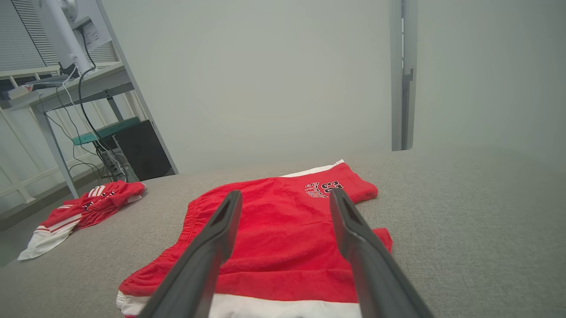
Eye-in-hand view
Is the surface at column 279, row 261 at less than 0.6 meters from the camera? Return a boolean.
true
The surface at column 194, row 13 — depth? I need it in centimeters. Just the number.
69.9
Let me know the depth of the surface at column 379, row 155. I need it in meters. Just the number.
0.475
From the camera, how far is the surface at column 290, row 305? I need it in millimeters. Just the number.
211
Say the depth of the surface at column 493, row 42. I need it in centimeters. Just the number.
55.6
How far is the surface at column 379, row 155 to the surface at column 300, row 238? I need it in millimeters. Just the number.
310
